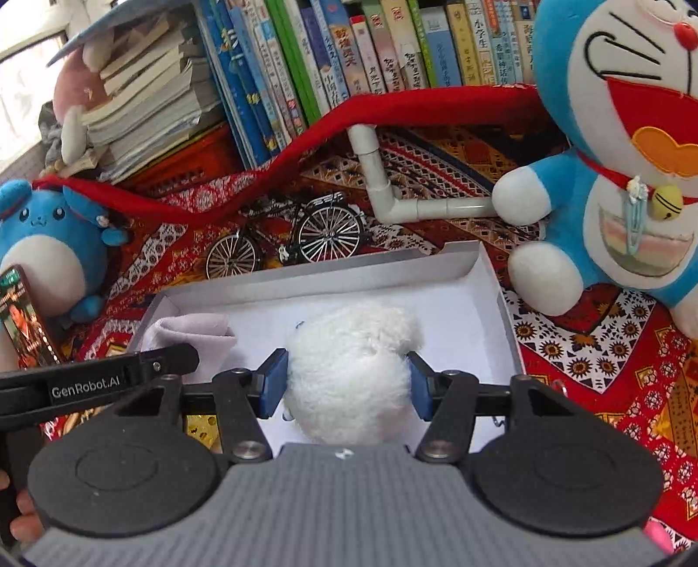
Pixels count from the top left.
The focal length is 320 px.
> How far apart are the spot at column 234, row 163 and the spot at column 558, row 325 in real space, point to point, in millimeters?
About 346 mm.
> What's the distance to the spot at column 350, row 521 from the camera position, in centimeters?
About 3.9 cm.
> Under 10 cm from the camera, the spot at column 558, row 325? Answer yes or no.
No.
